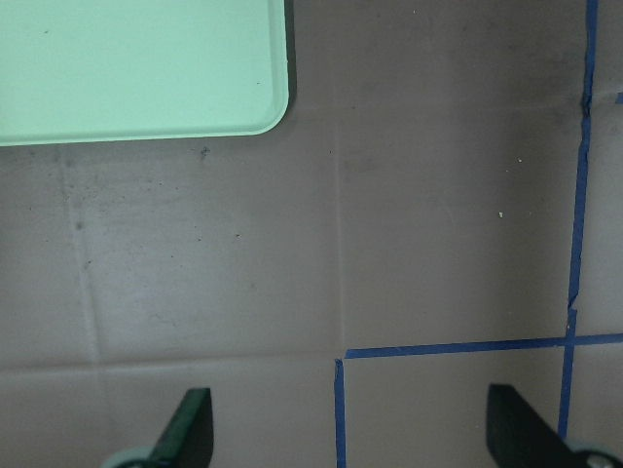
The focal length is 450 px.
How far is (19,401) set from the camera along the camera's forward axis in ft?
1.503

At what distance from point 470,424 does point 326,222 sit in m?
0.268

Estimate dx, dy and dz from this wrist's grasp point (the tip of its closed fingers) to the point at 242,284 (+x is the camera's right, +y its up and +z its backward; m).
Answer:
(-0.080, 0.011, -0.279)

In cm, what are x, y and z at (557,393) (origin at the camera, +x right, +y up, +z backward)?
(25.8, -16.6, -47.5)

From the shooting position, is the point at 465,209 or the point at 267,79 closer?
the point at 267,79

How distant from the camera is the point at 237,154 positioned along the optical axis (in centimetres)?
41.3

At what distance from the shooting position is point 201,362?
17.94 inches

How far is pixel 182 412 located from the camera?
128 millimetres

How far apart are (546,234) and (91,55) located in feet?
1.467

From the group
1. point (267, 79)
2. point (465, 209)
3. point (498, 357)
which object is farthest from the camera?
point (498, 357)

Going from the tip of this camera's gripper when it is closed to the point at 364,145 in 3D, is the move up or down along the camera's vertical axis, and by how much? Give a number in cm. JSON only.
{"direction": "up", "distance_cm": 14.0}

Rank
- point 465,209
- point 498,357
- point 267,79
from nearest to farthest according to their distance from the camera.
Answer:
1. point 267,79
2. point 465,209
3. point 498,357

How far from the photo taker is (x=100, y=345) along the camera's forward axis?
448 mm

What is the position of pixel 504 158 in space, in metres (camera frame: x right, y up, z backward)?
(0.179, 0.072, -0.421)

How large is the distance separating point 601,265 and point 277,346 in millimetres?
331

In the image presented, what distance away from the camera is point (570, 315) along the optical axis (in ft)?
1.498

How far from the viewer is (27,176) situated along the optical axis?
1.349 ft

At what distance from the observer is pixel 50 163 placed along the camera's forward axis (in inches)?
16.12

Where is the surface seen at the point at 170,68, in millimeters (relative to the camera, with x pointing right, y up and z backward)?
(-124, 146, -394)

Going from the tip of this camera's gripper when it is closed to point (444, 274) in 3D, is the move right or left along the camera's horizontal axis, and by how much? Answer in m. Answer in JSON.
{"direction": "right", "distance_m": 0.117}

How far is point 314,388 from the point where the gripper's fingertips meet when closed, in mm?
321

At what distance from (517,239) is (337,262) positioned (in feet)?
0.577

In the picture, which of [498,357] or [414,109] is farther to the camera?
[498,357]

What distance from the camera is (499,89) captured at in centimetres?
40.7

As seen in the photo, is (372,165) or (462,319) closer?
(372,165)

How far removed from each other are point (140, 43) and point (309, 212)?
20.7 centimetres

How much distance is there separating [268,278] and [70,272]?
0.189 metres
